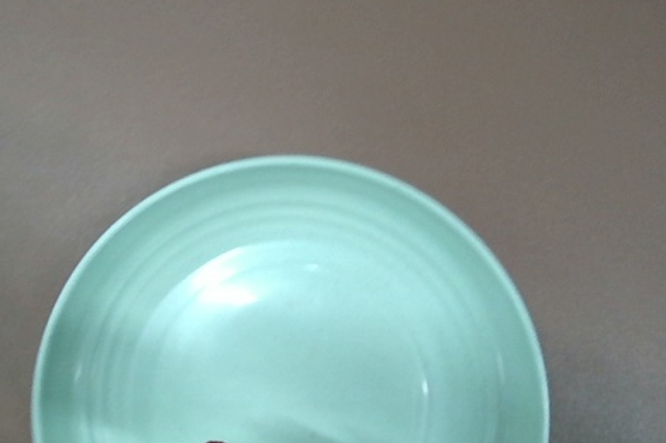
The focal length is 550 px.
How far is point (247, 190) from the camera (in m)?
0.22
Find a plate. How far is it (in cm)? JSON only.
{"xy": [280, 305], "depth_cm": 22.7}
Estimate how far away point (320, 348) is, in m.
0.23
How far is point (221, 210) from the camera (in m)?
0.22
